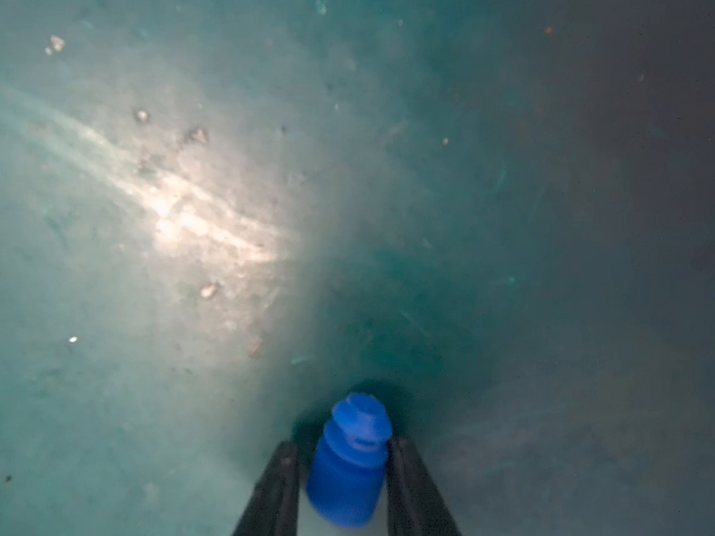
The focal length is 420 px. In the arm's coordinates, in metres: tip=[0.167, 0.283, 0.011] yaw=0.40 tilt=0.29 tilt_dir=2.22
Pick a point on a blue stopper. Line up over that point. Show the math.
Blue stopper: at (347, 473)
Where the gripper would land: (336, 469)
Offset right in the picture ≈ 0.003 m
Offset up in the picture ≈ 0.007 m
Picture right, in the arm's axes = (cos(yaw), sin(yaw)) = (cos(0.40), sin(0.40)) = (0.921, 0.389)
Picture up, in the arm's axes = (-sin(yaw), cos(yaw)) = (-0.389, 0.921)
Move = offset right * picture right + offset up * picture up = 0.003 * (0.921, 0.389) + 0.007 * (-0.389, 0.921) = (0.000, 0.008) m
Target = tip + move = (0.167, 0.283) + (0.000, 0.008) = (0.167, 0.291) m
Distance to move = sqrt(0.000^2 + 0.008^2) = 0.008 m
Lined up already (within 0.02 m)? 0.008 < 0.02, so yes
